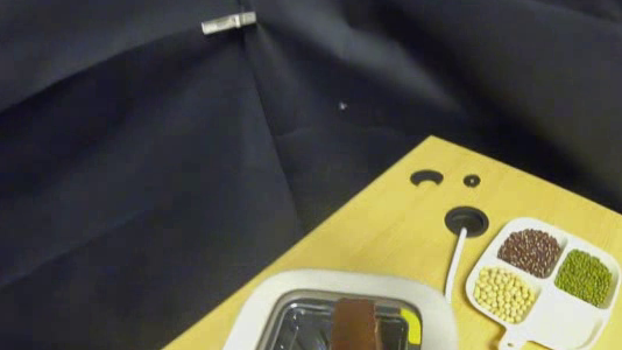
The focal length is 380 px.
Q: checking depth order, the white toaster seen at (256, 329) or pixel (168, 313) nearer the camera?
A: white toaster seen at (256, 329)
Q: checking depth order, pixel (500, 333) or pixel (431, 155) nearer the camera?
A: pixel (500, 333)
Q: checking depth order, pixel (414, 97) or pixel (452, 288) nearer the camera?
A: pixel (452, 288)
Q: How far away does pixel (65, 303) sit from the point where this was shot in centimeters?
A: 63.3
Q: Compute the depth of pixel (377, 107) in camera coordinates. I need it in centimeters.
A: 72.5
Q: Tell me how far it is between pixel (414, 97) and the white toaster seen at (256, 329). I need it in centimeters.
A: 55.8
